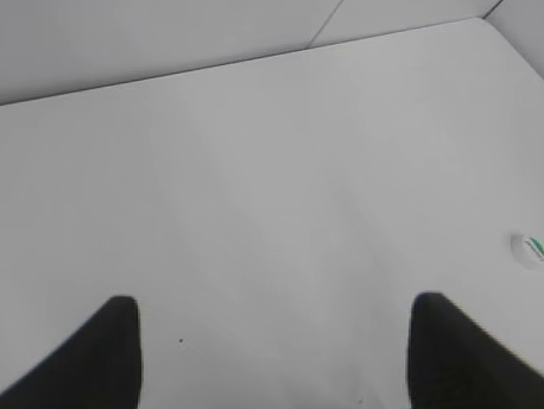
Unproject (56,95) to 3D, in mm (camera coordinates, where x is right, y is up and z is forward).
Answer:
(-148, 75, 398)

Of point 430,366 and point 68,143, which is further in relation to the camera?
point 68,143

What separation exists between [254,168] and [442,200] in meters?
0.198

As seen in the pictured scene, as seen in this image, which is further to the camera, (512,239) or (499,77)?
(499,77)

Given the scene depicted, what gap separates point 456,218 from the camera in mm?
544

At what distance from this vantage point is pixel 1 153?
35.3 cm

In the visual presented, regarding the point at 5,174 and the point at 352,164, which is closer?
the point at 5,174

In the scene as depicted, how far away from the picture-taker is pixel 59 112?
1.281 ft

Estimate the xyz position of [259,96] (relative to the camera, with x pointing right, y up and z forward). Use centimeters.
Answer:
(-1.1, 9.4, 50.3)

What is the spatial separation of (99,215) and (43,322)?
76 mm

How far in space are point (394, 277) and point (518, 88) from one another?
43.4 cm

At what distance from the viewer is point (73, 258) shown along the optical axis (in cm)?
34.0

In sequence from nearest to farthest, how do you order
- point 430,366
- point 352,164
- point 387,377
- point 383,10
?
point 430,366 → point 387,377 → point 352,164 → point 383,10

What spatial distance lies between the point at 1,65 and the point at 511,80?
0.643 meters

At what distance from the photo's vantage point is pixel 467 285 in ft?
1.629

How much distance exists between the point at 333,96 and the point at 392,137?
7.1cm

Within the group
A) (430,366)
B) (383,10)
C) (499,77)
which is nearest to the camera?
(430,366)

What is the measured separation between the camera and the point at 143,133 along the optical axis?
41.6cm

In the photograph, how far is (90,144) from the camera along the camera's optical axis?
389 mm

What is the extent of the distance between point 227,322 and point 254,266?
0.048m

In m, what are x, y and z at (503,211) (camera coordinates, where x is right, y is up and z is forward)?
(0.228, -0.006, 0.586)

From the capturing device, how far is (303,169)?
0.479 meters

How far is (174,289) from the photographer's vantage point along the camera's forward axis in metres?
0.361
